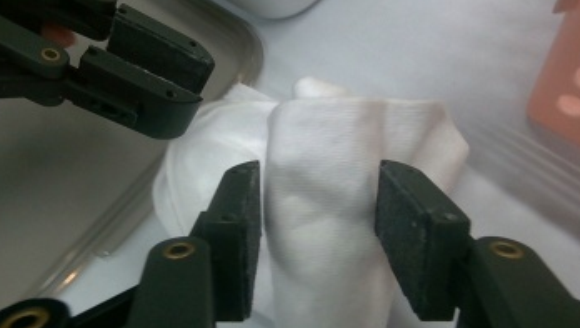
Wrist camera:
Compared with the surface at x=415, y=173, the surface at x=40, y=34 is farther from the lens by 5.1 cm.
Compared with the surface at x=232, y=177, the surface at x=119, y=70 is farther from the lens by 2.3 cm.
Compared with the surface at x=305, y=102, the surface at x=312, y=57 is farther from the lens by 7.8 cm.
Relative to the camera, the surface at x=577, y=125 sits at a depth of 12.5 cm.
